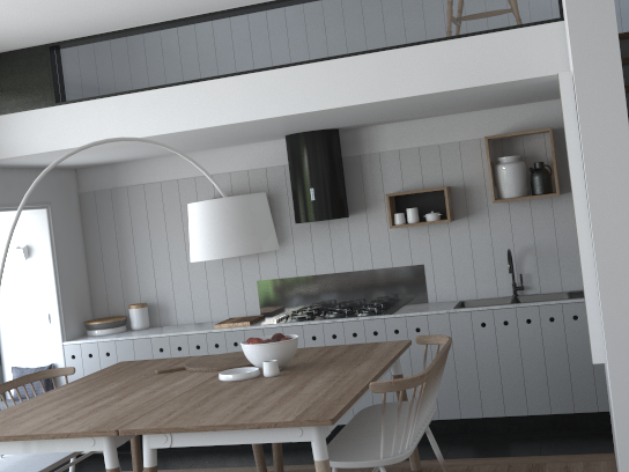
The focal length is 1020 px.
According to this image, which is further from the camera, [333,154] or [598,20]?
[333,154]

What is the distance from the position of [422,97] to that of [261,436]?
8.75 feet

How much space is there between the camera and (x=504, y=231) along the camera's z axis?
7.74m

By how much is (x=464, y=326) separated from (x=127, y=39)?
305cm

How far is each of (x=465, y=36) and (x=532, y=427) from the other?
2.88m

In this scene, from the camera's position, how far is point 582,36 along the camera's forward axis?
4009mm

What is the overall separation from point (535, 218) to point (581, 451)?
6.06 ft

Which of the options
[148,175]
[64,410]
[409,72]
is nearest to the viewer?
[64,410]

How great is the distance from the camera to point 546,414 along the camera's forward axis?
7191 mm

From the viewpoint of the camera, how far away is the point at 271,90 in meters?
6.15

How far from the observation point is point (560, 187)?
763 cm

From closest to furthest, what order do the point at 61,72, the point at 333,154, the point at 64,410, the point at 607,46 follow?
the point at 607,46
the point at 64,410
the point at 61,72
the point at 333,154

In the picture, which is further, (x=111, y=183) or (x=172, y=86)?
(x=111, y=183)

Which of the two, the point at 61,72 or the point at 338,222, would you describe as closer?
the point at 61,72

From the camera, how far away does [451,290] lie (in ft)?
25.8

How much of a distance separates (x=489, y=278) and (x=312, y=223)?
55.8 inches

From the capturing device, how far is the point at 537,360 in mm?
7178

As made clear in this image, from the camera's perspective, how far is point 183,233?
8.36 m

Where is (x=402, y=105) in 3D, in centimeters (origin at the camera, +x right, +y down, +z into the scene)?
(55, -82, 650)

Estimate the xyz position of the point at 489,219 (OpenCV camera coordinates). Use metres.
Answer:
(1.30, -0.13, 7.77)

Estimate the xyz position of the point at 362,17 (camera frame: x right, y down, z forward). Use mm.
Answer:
(277, -1291, 6069)

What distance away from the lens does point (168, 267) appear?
841 centimetres

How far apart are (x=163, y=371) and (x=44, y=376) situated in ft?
2.57
